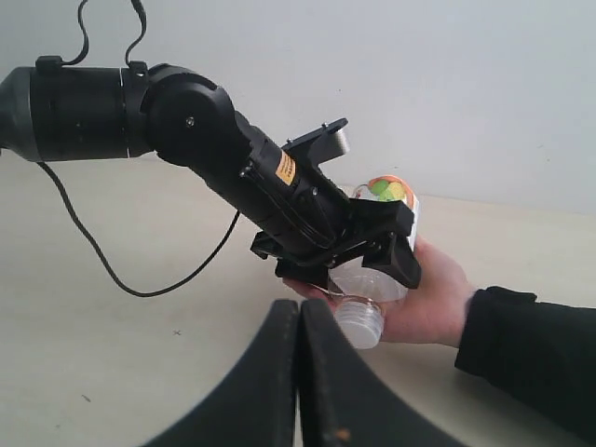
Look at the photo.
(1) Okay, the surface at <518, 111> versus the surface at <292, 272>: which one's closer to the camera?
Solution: The surface at <292, 272>
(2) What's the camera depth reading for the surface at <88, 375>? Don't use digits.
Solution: Forty-seven centimetres
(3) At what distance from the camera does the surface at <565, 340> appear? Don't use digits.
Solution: Thirty-three centimetres
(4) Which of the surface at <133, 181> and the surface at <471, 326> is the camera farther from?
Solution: The surface at <133, 181>
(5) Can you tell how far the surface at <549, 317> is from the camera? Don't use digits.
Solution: Thirty-four centimetres
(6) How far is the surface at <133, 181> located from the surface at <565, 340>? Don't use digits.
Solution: Seventy centimetres
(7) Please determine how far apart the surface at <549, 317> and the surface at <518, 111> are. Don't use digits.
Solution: Thirty-seven centimetres
